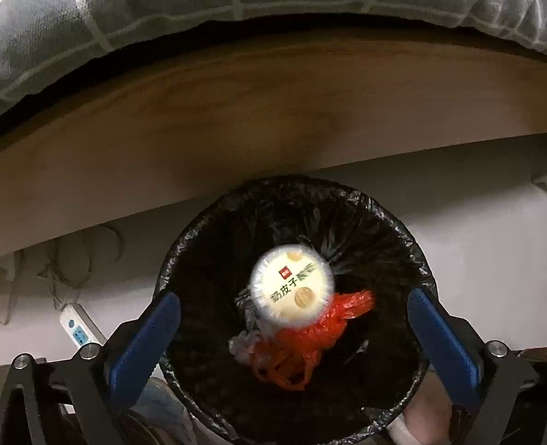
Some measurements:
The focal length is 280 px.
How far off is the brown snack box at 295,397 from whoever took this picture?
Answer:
Not visible
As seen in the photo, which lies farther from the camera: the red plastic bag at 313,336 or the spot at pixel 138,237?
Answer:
The spot at pixel 138,237
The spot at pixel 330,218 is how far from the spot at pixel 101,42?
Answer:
0.261 m
